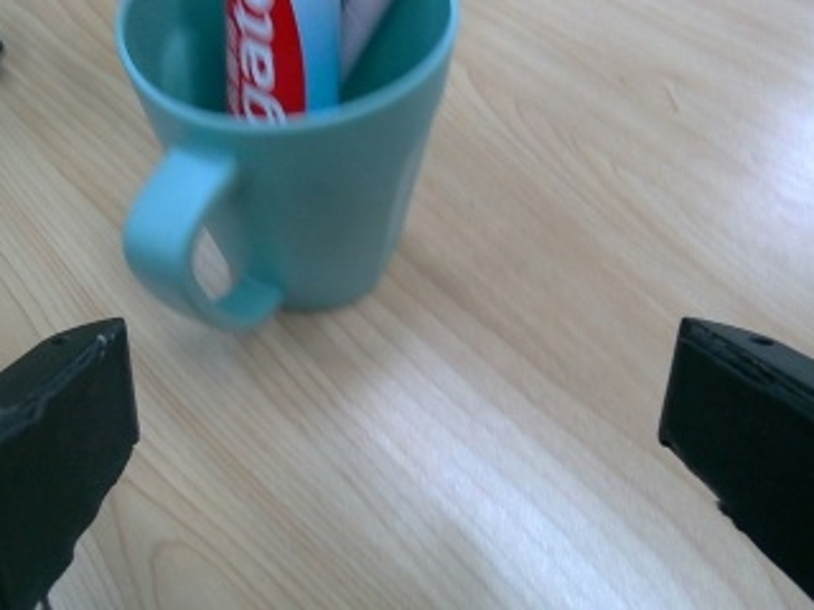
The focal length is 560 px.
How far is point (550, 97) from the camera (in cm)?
26.3
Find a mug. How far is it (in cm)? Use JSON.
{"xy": [293, 189], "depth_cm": 14.0}
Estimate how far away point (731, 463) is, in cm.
7.7
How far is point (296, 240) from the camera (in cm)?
16.3
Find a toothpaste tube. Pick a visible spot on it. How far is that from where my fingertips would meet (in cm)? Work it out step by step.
Where the fingertips would meet: at (391, 336), depth ≈ 11.2 cm
Toothpaste tube: at (283, 57), depth ≈ 14.3 cm
Forward = object depth - fingertip depth = 14.3 - 11.2 = 3.1 cm
Right of the fingertips ≈ -2.5 cm
Down from the fingertips ≈ -7.1 cm
Distance = √(forward² + right² + down²) = √(3.1² + (-2.5)² + (-7.1)²) = 8.1 cm
